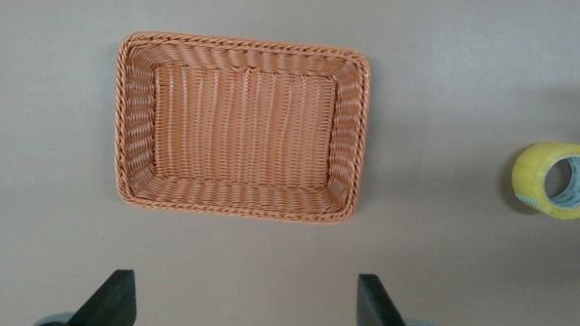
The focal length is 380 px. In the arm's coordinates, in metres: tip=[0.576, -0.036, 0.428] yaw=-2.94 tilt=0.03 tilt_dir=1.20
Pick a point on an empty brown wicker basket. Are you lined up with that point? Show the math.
Empty brown wicker basket: pixel (237, 41)
Where the gripper would land: (268, 161)
Offset right in the image: about -0.036 m
Offset up in the image: about 0.172 m
Image right, in the arm's axes = (cos(yaw), sin(yaw)) = (cos(-2.94), sin(-2.94)) = (-0.980, -0.200)
Image up, in the arm's axes = (-sin(yaw), cos(yaw)) = (0.200, -0.980)
Move = offset right * image right + offset up * image up = -0.036 * (-0.980, -0.200) + 0.172 * (0.200, -0.980) = (0.070, -0.161) m
Goal = tip + move = (0.576, -0.036) + (0.070, -0.161) = (0.646, -0.197) m
Distance to move = sqrt(0.070^2 + (-0.161)^2) = 0.176 m
Lined up (within 0.02 m)? 0.176 >= 0.02, so no
